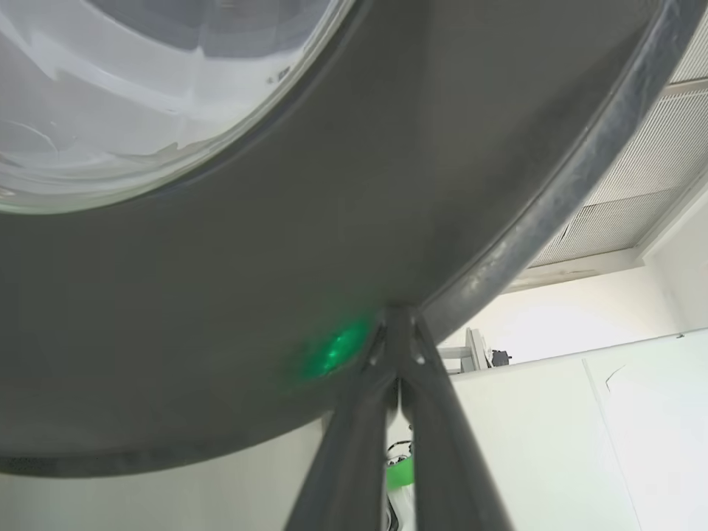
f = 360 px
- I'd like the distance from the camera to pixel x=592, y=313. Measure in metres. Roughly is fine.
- About 2.6m.
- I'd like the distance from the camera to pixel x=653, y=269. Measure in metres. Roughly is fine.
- About 2.6m.
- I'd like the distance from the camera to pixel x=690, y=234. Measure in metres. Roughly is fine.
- About 2.3m.
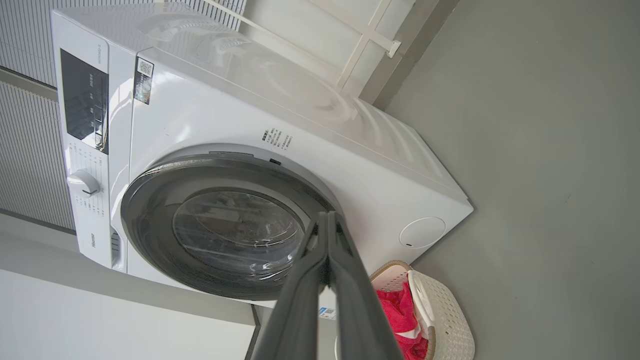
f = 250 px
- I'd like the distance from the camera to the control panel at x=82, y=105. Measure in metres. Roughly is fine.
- About 0.4m.
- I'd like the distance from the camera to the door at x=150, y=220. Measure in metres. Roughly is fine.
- About 0.5m.
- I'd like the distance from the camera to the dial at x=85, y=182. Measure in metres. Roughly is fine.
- About 0.5m.
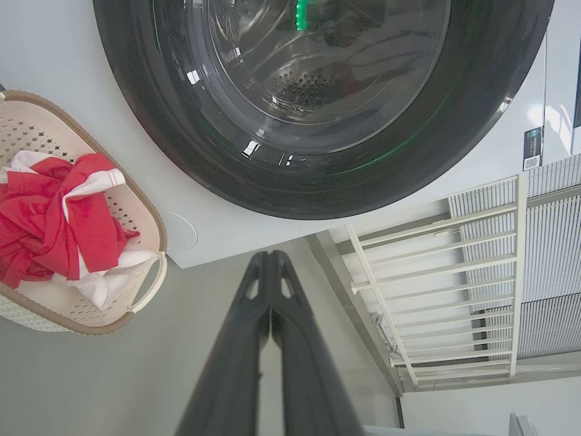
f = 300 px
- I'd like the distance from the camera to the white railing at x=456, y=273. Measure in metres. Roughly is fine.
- About 1.8m.
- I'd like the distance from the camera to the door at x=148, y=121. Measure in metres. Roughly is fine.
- About 0.4m.
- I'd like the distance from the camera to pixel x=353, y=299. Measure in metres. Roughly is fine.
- About 1.9m.
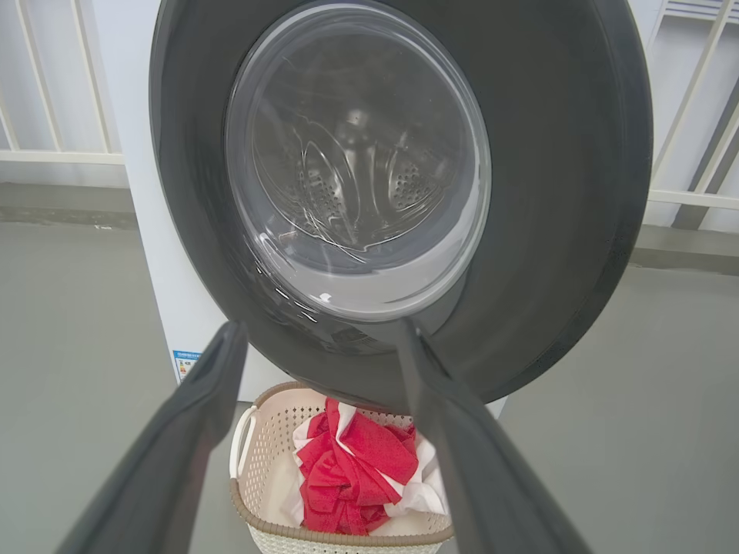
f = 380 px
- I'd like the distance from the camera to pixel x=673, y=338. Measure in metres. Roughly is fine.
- About 1.0m.
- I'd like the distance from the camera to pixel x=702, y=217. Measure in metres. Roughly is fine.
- About 1.6m.
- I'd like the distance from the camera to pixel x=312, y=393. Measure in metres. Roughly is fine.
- About 0.6m.
